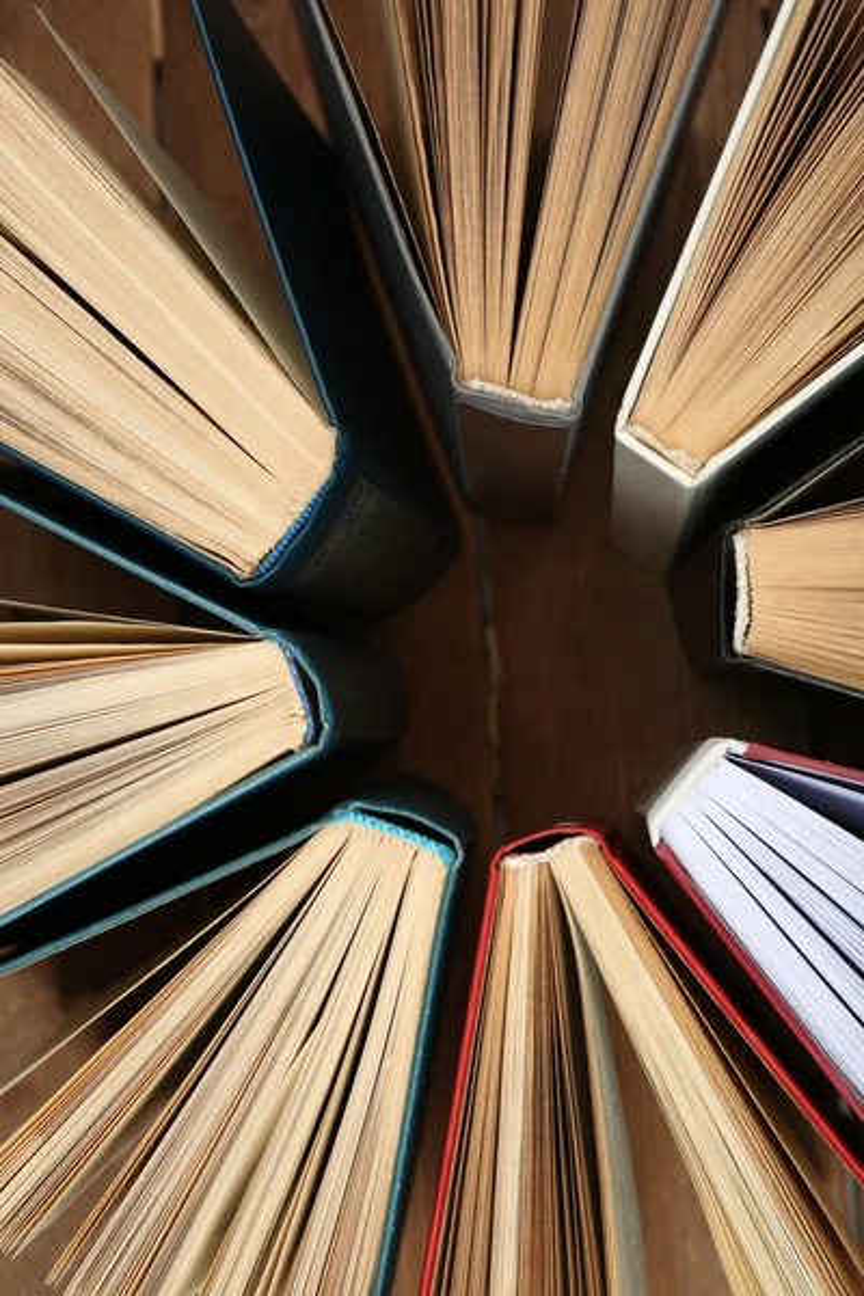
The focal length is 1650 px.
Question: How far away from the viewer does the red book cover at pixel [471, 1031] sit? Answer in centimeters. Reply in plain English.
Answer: The depth is 44.5 cm.

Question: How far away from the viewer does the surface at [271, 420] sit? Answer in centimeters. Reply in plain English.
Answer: The depth is 43.3 cm.

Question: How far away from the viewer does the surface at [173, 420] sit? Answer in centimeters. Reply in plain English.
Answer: The depth is 42.9 cm.

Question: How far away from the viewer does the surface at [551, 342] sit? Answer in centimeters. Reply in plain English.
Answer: The depth is 43.9 cm.

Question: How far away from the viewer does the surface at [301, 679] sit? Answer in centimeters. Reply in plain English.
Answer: The depth is 43.4 cm.

